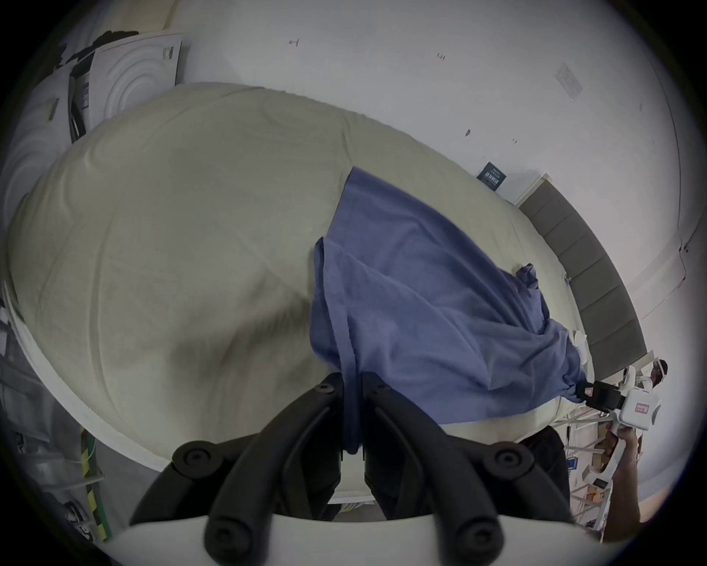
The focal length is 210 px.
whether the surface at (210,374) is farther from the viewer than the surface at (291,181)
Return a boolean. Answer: false
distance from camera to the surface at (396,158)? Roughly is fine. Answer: The surface at (396,158) has a depth from the camera of 483 millimeters.
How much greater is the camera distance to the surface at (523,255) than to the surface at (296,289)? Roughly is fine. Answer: Behind the surface at (296,289), at a greater camera distance, sits the surface at (523,255), by 345 millimeters.
